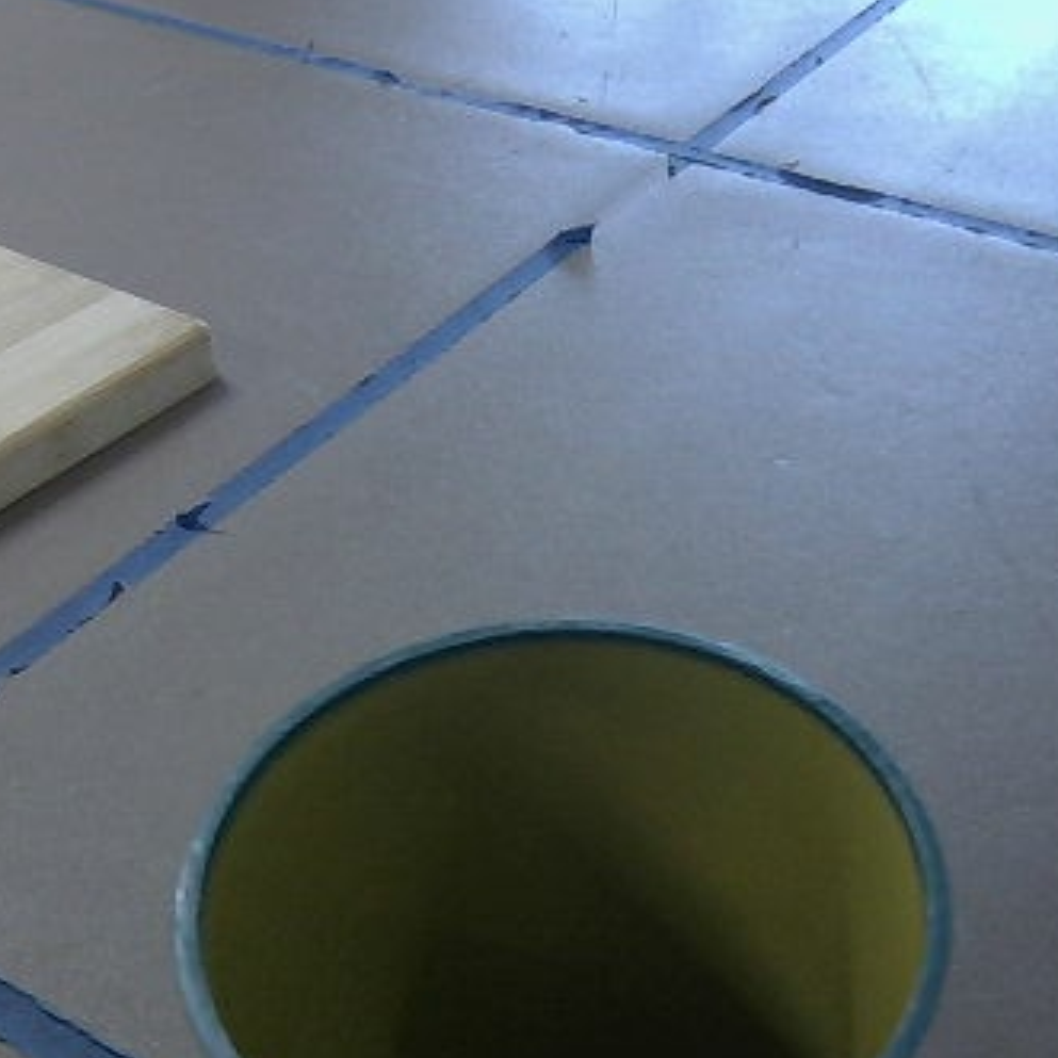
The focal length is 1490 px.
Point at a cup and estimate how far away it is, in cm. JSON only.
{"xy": [634, 861], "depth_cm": 21.1}
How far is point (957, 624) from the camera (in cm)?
34.3
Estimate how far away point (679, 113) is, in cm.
56.8
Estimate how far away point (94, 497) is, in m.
0.38
